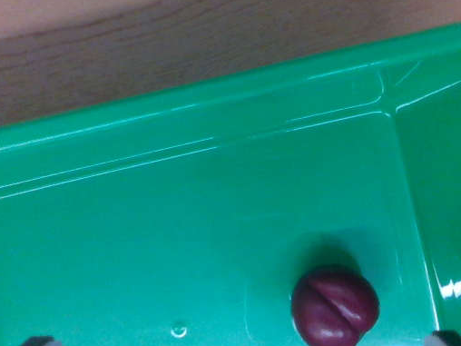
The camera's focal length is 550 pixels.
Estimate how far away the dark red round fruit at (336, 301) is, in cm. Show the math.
True size ≈ 5.2 cm
Edge pixels: (304, 339), (360, 275)
Apparent size = √((360 - 304)² + (339 - 275)²) = 85 px
Distance from the camera = focal length · true size / apparent size = 550 · 5.2 / 85 = 33.6 cm
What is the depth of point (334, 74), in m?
0.24
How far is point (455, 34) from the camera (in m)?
0.24
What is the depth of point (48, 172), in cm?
36.5
